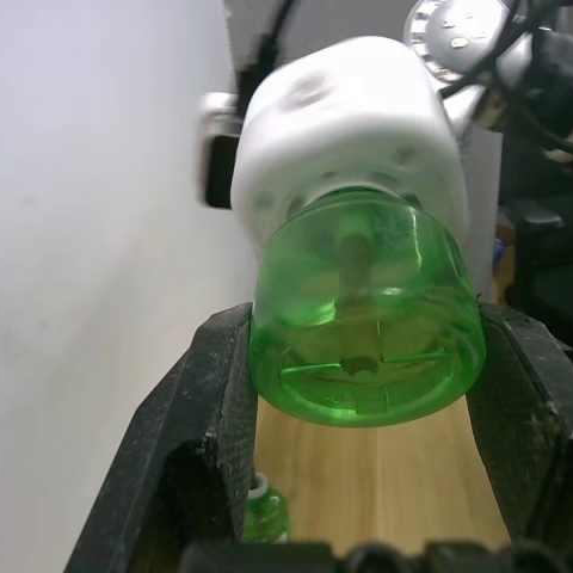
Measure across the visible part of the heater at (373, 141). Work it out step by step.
Actual size ≈ 4.8 cm
Endpoints: (238, 145), (456, 139)
Apparent size = sqrt((456 - 238)^2 + (145 - 139)^2) = 218 px
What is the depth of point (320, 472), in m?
0.383
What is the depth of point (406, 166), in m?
0.096
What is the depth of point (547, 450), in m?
0.062
